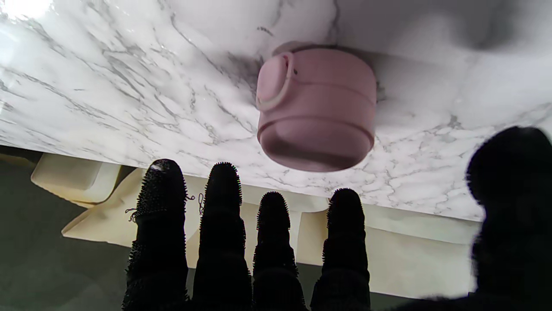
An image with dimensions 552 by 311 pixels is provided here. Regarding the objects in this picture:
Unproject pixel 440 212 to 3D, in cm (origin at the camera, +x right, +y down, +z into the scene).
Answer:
(30.1, 9.5, 41.3)

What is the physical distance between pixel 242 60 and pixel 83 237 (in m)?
0.460

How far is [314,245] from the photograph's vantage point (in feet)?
1.737

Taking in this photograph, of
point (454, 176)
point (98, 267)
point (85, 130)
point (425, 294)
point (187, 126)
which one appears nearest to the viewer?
point (187, 126)

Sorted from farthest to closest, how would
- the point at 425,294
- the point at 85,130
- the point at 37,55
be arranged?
the point at 425,294 > the point at 85,130 > the point at 37,55

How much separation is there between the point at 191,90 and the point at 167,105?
0.119 ft

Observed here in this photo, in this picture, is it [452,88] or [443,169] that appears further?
[443,169]

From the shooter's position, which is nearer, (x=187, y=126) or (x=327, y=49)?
(x=327, y=49)

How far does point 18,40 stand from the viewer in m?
0.141

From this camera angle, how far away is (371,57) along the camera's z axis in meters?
0.117

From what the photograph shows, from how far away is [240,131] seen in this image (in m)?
0.220

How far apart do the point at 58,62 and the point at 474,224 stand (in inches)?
31.92

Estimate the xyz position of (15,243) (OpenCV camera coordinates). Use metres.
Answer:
(-0.430, 0.143, 0.388)

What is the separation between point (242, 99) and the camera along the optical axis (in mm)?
169

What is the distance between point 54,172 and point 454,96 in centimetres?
57.9

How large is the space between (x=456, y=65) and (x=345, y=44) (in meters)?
0.056

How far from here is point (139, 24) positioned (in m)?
0.118

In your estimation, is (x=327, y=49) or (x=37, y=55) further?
(x=37, y=55)

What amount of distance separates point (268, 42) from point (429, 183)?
0.264 m

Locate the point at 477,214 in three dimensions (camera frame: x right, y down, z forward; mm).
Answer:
(340, 91, 382)

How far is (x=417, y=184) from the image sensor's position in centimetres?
29.1

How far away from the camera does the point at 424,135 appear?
0.180 metres

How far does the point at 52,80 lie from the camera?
179 millimetres
